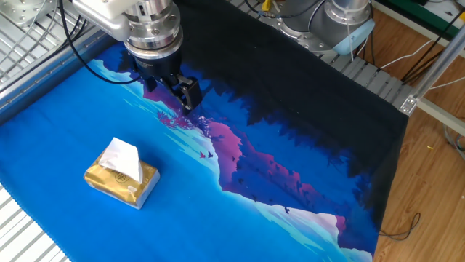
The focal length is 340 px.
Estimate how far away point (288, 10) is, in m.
0.959
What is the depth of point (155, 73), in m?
0.522
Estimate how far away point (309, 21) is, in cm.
91.4
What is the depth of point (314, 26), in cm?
91.1
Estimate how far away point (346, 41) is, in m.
0.856
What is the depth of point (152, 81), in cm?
64.4
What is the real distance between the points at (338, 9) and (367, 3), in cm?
6.4
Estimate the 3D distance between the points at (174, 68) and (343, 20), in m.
0.496
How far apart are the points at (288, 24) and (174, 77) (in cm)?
56.4
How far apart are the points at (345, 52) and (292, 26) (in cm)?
18.4
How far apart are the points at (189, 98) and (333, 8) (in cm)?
48.4
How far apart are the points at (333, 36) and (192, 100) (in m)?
0.486
